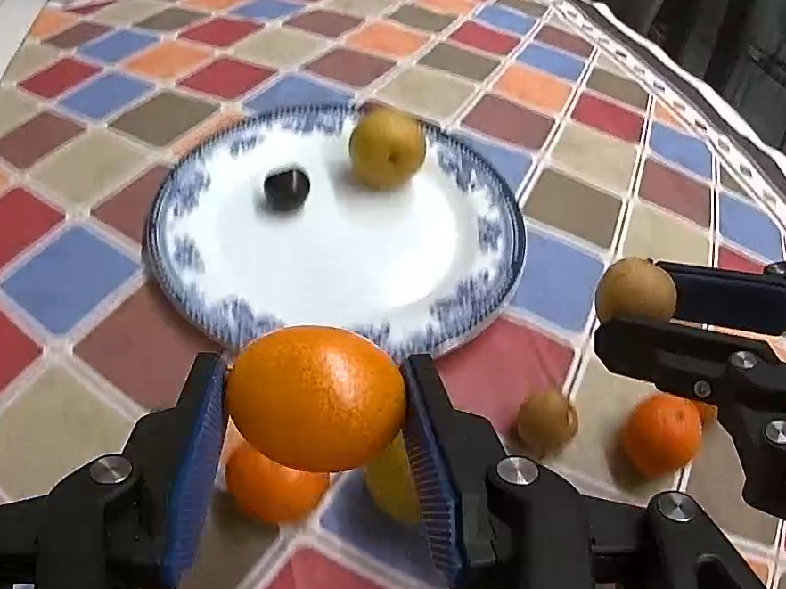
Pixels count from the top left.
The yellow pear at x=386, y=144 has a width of 4.7 cm.
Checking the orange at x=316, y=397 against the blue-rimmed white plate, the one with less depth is the orange.
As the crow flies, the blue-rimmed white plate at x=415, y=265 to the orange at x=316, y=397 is 21.1 cm.
